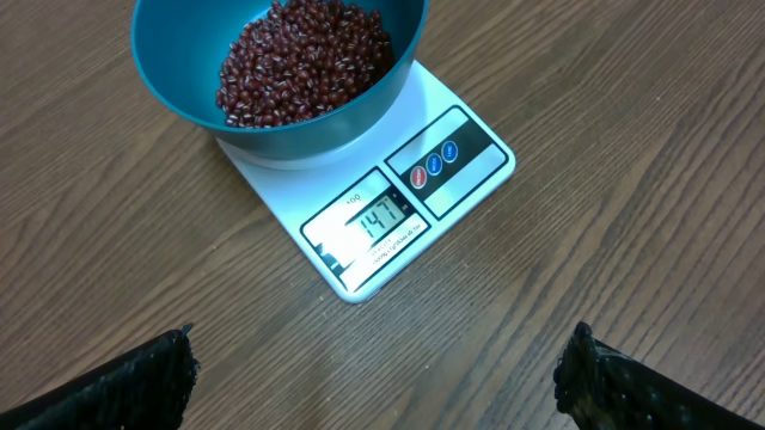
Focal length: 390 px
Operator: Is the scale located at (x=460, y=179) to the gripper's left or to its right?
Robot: Right.
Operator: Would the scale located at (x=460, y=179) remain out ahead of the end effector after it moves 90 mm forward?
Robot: Yes.
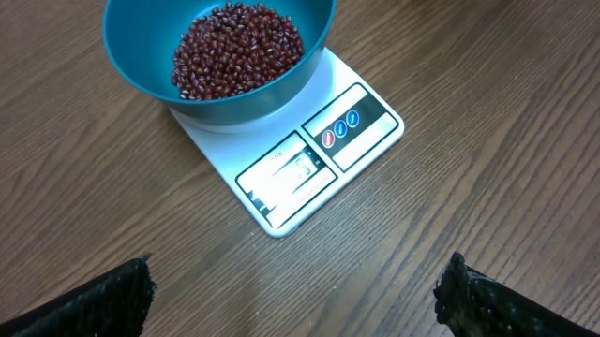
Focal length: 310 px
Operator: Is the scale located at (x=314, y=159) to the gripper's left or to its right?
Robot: Right.
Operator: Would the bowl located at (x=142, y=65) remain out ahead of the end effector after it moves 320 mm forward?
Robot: No.
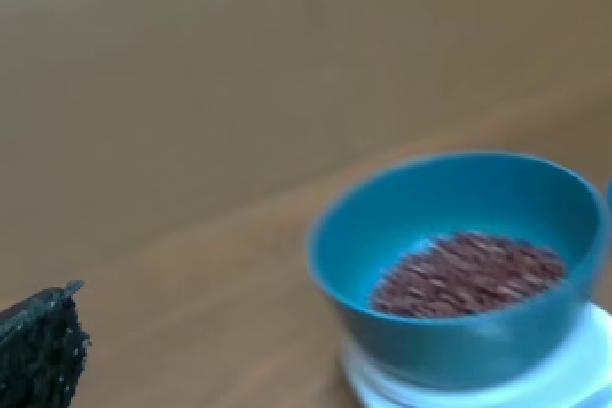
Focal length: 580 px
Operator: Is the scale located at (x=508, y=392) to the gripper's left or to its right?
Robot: Right.
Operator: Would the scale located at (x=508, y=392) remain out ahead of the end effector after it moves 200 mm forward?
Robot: No.
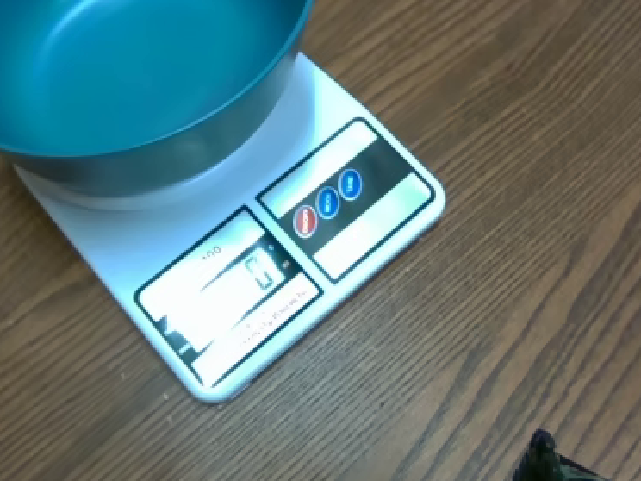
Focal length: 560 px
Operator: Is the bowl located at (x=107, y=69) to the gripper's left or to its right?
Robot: Left.
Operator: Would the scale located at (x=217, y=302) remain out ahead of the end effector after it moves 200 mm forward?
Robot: No.
